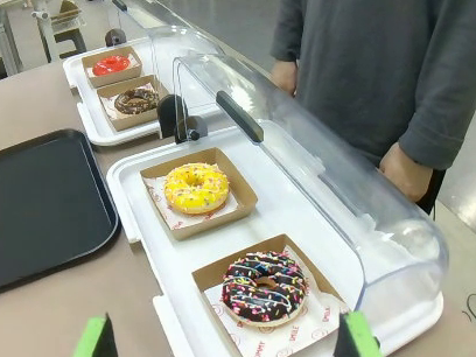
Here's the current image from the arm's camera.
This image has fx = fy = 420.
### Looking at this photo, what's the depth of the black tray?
Maybe 64.0 cm.

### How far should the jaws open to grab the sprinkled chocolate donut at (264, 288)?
9.1 cm wide.

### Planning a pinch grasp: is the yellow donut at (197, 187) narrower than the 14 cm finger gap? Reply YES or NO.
YES.

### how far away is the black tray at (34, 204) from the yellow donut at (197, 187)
Approximately 27.2 cm.

